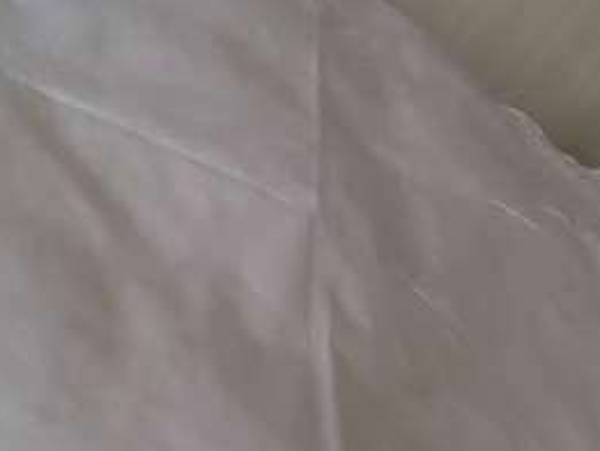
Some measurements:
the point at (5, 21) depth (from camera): 53.5 centimeters
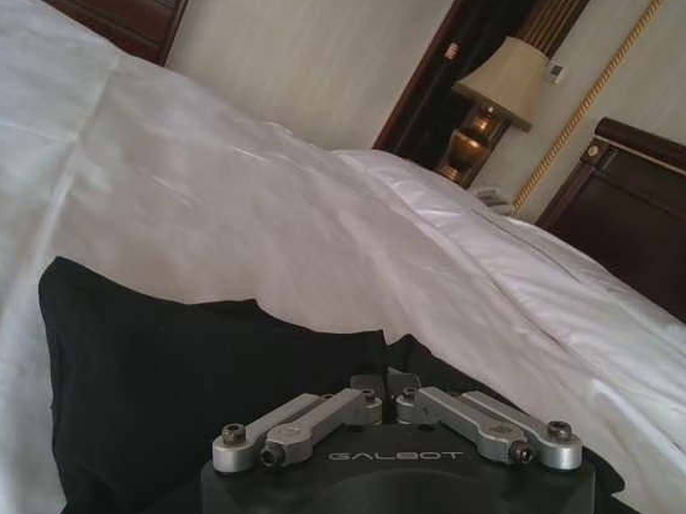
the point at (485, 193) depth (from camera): 223.1 centimeters
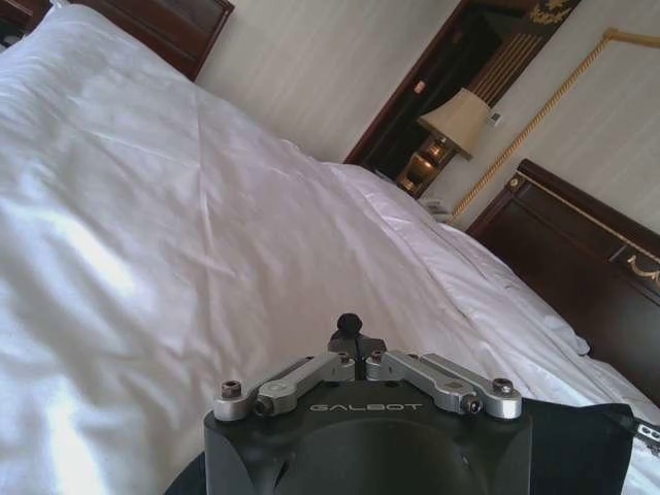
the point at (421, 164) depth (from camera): 263.0 centimeters
